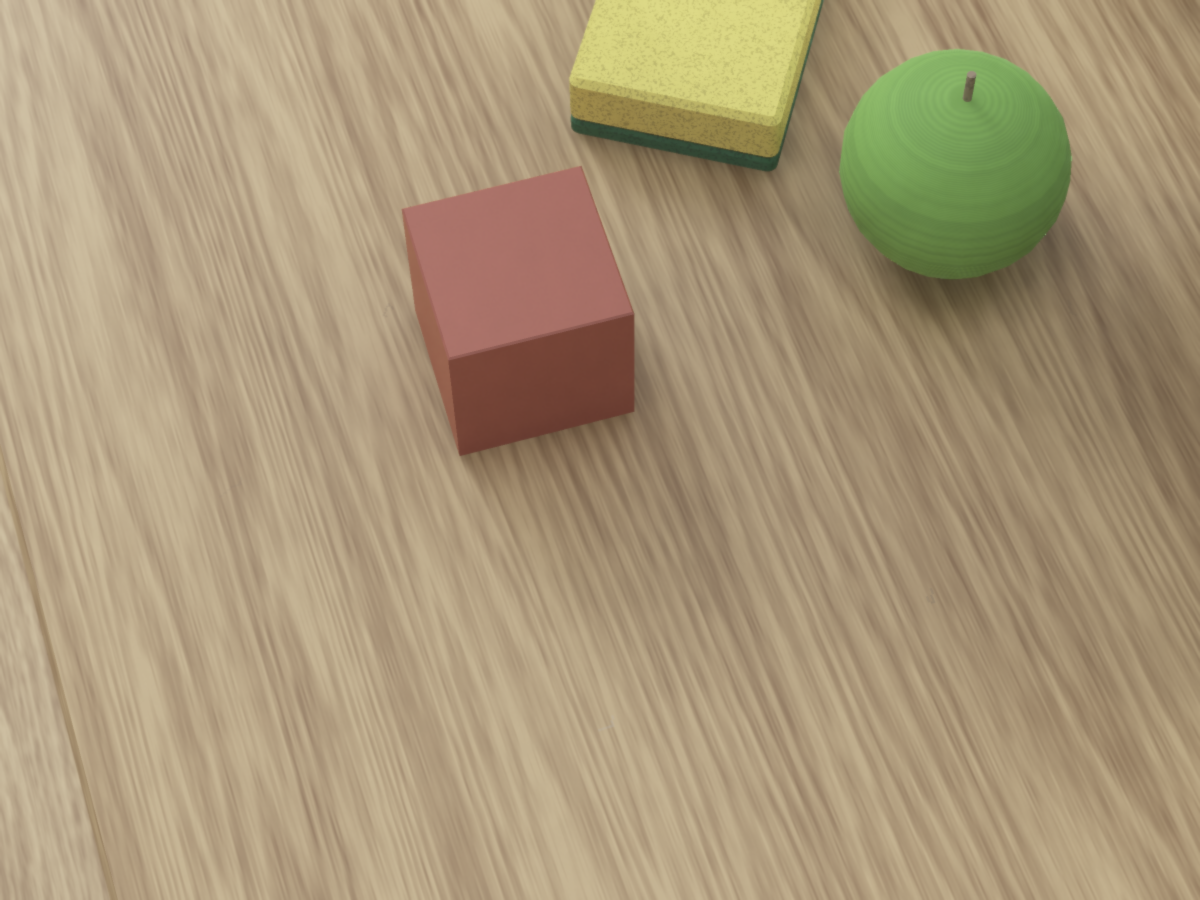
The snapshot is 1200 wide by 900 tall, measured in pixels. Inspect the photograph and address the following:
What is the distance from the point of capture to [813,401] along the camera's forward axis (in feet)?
2.27

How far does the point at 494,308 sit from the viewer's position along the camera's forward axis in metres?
0.65

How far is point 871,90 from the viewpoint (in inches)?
27.09

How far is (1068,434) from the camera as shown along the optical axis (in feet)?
2.25

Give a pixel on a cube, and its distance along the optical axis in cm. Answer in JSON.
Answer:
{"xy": [521, 309], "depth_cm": 64.7}

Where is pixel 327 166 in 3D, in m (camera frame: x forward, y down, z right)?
(0.733, -0.084, -0.080)

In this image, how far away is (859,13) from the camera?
29.95 inches

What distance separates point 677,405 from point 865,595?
77 mm

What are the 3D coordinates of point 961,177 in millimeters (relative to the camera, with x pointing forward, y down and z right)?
(664, -73, 96)

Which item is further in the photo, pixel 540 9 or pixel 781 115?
pixel 540 9

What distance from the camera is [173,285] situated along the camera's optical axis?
0.71 m

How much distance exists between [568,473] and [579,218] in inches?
2.77

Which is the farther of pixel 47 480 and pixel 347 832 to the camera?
pixel 47 480

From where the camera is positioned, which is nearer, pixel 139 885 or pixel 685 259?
pixel 139 885

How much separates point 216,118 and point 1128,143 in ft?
0.89

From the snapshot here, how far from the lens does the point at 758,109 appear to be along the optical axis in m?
0.71

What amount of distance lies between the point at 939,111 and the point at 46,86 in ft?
0.89

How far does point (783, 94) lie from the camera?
71.5cm
